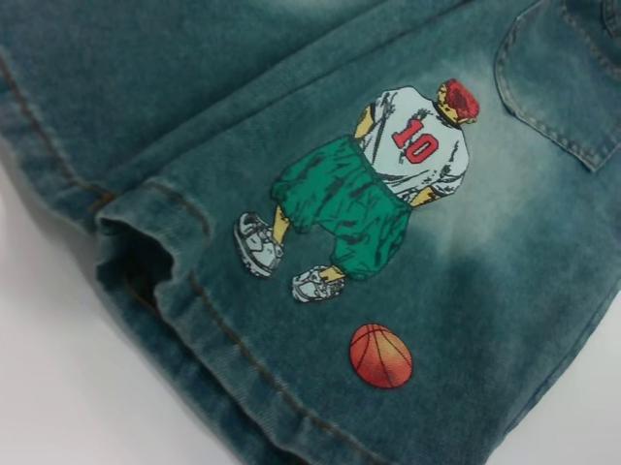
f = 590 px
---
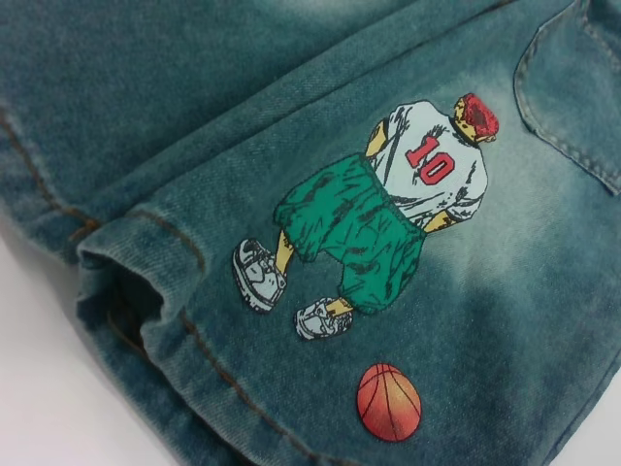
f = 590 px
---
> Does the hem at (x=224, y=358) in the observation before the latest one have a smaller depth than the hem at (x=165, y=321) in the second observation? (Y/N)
N
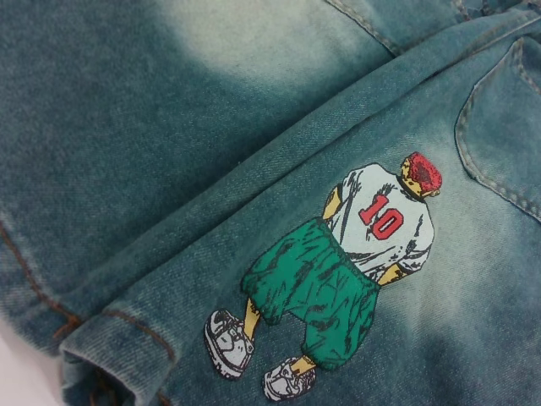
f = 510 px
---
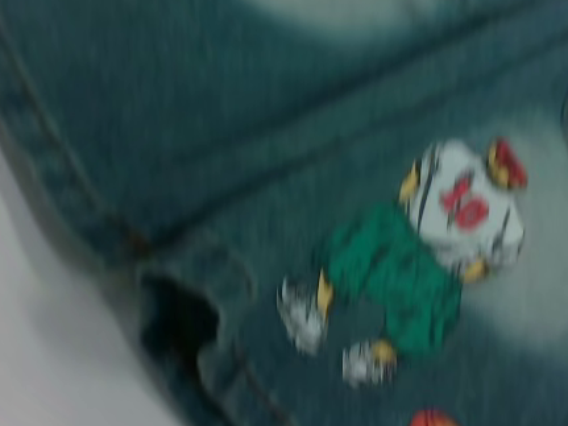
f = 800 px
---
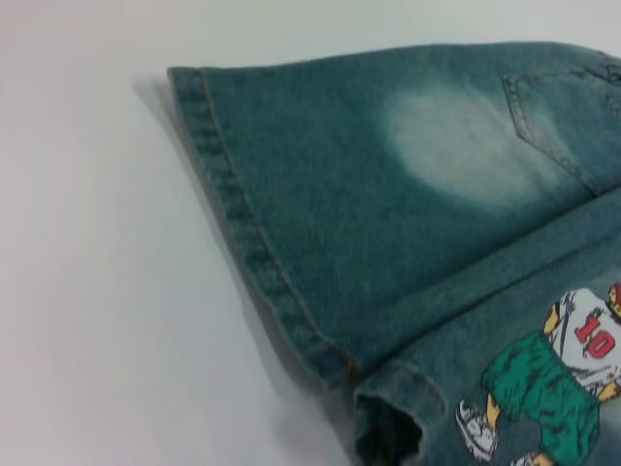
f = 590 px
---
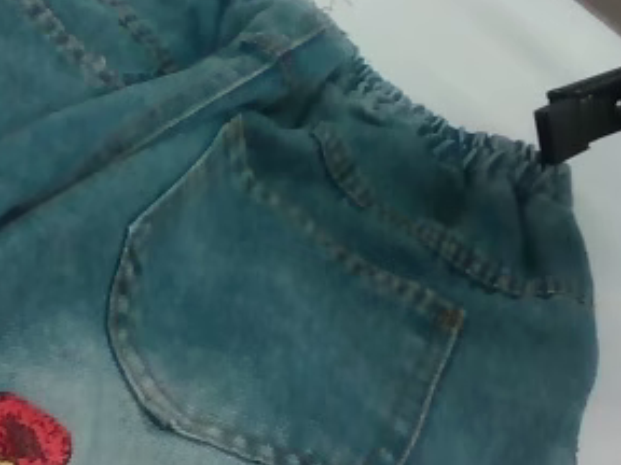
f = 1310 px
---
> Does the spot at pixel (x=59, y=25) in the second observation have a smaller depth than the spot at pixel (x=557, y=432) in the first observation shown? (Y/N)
Y
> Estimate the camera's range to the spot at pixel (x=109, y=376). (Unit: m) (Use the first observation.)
0.183 meters
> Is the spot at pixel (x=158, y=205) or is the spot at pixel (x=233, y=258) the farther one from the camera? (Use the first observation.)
The spot at pixel (x=233, y=258)
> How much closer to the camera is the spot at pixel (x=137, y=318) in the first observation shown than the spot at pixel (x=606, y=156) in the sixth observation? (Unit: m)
0.456 meters
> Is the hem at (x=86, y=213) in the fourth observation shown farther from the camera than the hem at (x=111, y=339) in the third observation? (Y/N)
Y
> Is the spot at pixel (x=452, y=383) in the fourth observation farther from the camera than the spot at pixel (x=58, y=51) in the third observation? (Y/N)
Y
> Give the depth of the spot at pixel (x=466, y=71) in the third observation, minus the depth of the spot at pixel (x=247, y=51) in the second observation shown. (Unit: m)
0.059 meters
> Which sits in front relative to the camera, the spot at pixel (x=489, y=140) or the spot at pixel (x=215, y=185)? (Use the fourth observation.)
The spot at pixel (x=215, y=185)
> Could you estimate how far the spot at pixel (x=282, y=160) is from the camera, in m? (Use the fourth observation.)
0.259 meters
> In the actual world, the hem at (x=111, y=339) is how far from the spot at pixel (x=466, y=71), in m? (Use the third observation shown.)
0.245 meters
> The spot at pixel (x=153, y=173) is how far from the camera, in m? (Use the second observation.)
0.176 meters
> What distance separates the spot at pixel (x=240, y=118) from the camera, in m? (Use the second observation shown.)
0.192 meters
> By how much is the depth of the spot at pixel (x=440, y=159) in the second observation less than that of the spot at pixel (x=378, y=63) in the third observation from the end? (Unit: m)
0.088 meters
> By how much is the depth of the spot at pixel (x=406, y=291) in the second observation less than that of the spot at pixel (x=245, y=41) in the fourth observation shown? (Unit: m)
0.086 meters
